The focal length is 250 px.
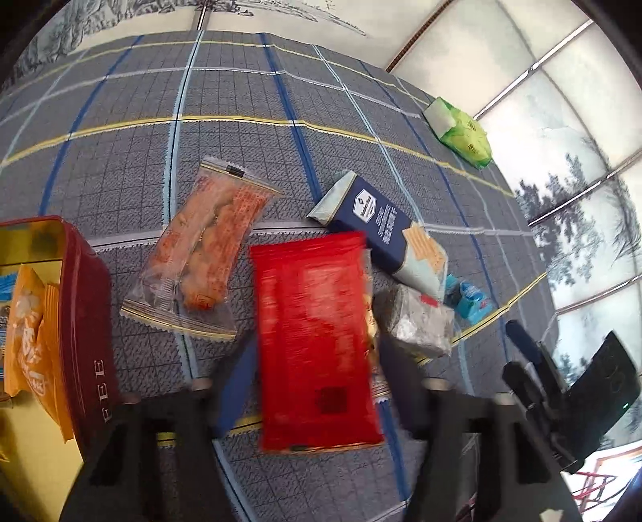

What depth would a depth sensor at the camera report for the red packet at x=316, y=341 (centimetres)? approximately 11.4 centimetres
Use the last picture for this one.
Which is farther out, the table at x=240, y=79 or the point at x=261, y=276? the table at x=240, y=79
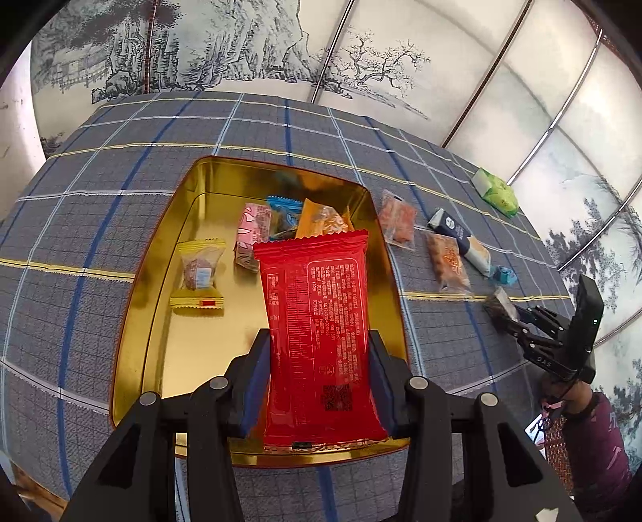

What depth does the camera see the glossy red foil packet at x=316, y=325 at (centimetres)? approximately 11.4 centimetres
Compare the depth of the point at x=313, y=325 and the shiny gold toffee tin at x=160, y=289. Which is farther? the shiny gold toffee tin at x=160, y=289
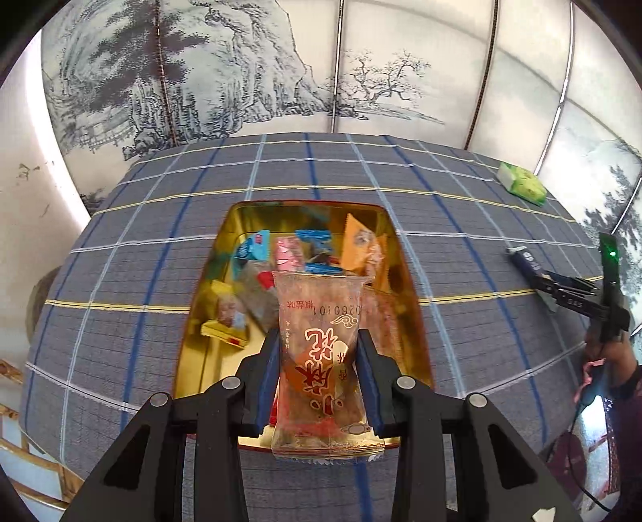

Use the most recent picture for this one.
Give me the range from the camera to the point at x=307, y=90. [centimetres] approximately 56.7 centimetres
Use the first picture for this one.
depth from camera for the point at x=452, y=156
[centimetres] approximately 34.3 centimetres
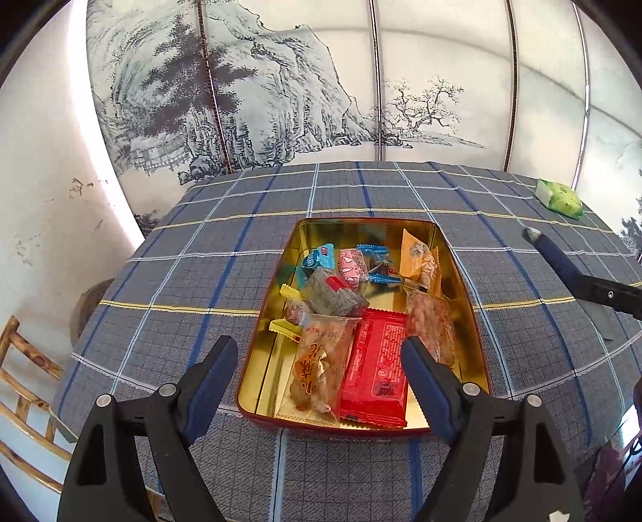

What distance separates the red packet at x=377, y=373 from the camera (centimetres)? approximately 18.5 centimetres
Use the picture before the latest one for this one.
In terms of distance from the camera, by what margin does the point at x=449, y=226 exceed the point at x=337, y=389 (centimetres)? approximately 23.3 centimetres
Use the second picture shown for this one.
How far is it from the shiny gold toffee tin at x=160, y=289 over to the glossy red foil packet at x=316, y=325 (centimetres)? approximately 13.4 centimetres
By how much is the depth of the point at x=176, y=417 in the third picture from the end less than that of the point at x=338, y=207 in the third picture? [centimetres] 20.7 centimetres
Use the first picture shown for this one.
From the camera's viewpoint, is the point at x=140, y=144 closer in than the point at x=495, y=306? yes
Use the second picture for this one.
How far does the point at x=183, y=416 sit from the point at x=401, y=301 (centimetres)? approximately 22.0 centimetres
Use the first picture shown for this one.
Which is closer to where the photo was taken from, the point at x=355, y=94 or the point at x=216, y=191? the point at x=216, y=191
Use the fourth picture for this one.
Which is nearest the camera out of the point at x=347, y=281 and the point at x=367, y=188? the point at x=347, y=281
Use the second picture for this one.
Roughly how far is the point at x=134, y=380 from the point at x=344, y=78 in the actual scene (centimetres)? approximately 78.4 centimetres
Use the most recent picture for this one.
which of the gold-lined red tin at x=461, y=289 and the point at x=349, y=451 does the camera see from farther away the gold-lined red tin at x=461, y=289
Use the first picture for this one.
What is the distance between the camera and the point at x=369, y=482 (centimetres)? approximately 11.8 centimetres
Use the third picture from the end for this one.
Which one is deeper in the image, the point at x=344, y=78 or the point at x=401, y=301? the point at x=344, y=78
